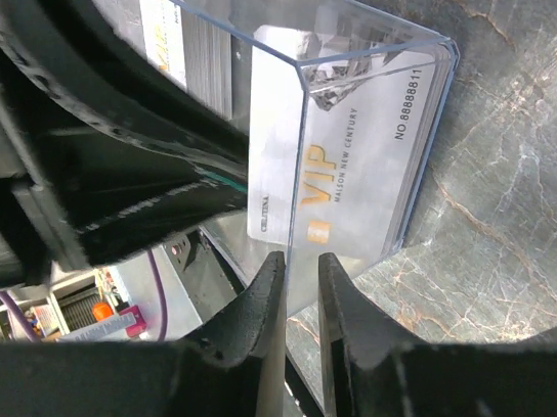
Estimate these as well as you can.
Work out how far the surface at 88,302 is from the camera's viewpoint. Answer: About 360.3 centimetres.
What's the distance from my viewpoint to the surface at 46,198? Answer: About 13.8 centimetres.
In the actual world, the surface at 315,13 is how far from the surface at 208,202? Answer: About 8.8 centimetres.
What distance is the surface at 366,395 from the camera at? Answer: About 4.4 centimetres.
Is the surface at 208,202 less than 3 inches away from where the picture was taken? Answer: No.
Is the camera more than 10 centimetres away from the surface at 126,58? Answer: Yes.
